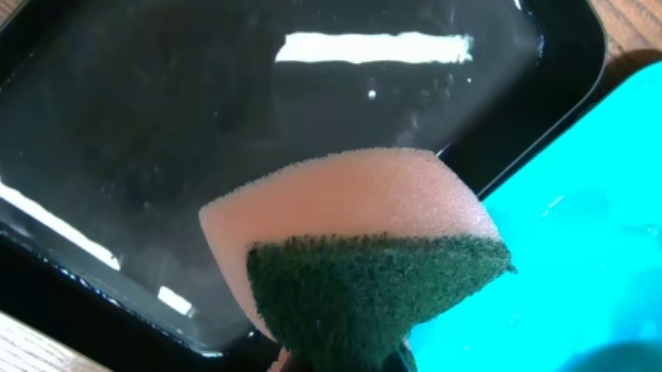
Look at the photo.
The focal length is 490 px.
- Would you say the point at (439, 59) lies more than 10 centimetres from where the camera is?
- yes
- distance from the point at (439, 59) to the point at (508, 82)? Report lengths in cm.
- Close to 4.2 centimetres.
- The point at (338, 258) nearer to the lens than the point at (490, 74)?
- yes
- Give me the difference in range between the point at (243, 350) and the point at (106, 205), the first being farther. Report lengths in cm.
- Something like 4.2 centimetres.
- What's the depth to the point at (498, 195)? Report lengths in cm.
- Approximately 28.0 centimetres.
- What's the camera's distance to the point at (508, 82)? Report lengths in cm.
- The depth is 25.3 centimetres.
